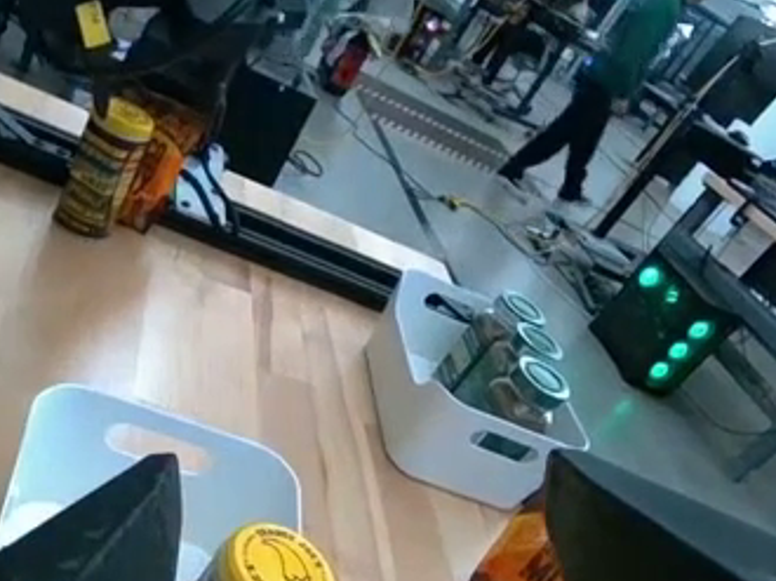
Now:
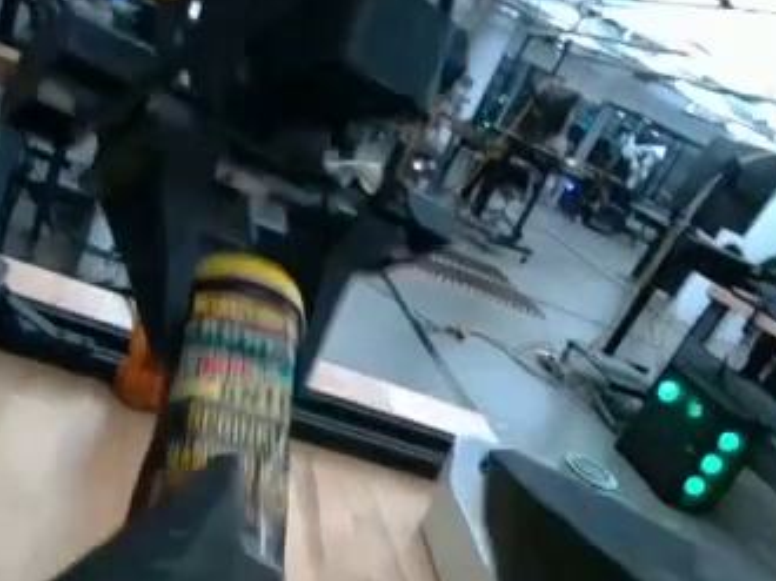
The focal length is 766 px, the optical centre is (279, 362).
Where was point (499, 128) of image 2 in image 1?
out of view
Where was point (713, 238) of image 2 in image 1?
[721, 125]
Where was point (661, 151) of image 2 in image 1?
[688, 30]
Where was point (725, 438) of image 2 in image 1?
[696, 327]
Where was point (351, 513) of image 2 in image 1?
[302, 331]
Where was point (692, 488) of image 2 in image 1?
[657, 371]
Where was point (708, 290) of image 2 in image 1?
[705, 177]
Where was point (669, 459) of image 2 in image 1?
[639, 343]
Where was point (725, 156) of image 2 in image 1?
[747, 37]
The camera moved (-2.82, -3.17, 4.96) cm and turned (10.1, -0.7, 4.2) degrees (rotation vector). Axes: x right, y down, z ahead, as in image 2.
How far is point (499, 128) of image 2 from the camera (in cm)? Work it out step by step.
In image 1: out of view, so can't triangulate
Estimated depth ≈ 534.8 cm
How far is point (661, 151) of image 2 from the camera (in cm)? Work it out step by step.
In image 1: (688, 30)
Lens distortion: small
With the camera's turn undone = (688, 30) rotated by (-10.1, 0.7, -4.2) degrees = (656, 152)
Parallax in x = 656 - 661 = -5 px, too small to triangulate
Estimated depth ≈ 502.3 cm
